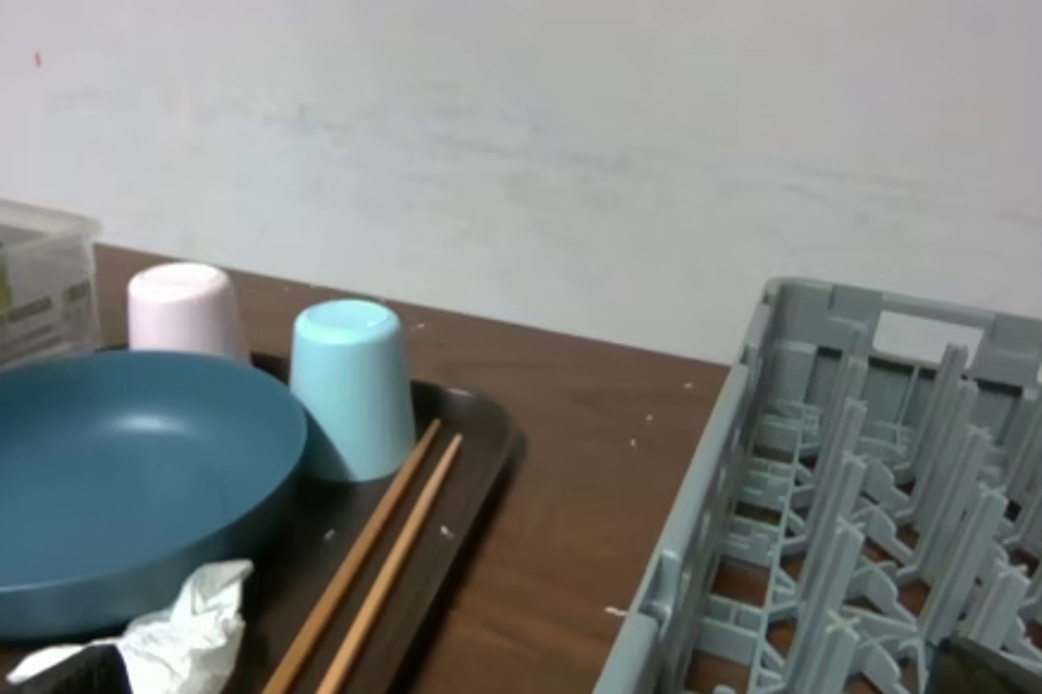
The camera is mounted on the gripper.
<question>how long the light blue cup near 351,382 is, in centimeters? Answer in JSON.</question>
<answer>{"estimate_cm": 10.0}</answer>
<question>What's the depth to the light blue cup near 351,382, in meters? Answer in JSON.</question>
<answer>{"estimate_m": 0.407}</answer>
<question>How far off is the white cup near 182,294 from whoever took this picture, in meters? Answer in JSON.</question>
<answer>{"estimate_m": 0.440}</answer>
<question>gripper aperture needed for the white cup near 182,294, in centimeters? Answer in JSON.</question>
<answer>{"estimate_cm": 6.0}</answer>
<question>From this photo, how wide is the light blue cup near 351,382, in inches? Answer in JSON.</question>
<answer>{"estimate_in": 2.4}</answer>
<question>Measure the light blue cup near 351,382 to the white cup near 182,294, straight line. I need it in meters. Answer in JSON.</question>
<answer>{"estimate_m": 0.122}</answer>
